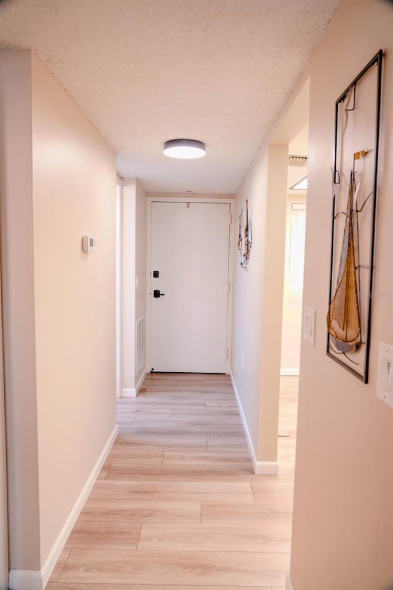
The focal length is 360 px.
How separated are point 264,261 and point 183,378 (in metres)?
2.53

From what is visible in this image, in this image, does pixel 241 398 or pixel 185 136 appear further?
pixel 241 398

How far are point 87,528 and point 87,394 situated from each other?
694 mm

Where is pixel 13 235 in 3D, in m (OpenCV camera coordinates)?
(-0.72, -0.23, 1.42)

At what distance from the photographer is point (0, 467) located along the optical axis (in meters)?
1.47

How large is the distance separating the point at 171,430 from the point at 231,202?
277 cm

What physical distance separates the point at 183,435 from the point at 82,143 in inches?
89.7

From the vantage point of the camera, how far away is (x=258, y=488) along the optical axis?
2299mm

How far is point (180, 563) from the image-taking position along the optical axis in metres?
1.69

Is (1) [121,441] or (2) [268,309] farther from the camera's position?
(1) [121,441]

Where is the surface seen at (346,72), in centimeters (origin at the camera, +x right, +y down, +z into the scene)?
(44, -64, 104)

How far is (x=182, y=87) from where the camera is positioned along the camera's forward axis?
168 centimetres

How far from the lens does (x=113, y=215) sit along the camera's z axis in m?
2.77

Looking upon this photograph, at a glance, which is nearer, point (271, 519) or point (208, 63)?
point (208, 63)

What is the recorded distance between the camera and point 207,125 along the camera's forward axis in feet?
7.07

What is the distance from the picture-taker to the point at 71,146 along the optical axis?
1.84 metres

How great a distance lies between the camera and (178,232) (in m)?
4.51

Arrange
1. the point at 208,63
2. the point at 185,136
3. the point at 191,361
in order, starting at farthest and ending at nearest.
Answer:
the point at 191,361 → the point at 185,136 → the point at 208,63

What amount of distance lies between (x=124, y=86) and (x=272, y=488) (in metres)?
2.44

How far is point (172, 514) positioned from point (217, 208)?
11.1ft

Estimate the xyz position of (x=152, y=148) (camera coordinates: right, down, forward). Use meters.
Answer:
(-0.32, -1.08, 2.65)

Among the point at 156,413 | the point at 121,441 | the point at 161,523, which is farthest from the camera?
the point at 156,413

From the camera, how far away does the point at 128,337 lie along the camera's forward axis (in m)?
3.73
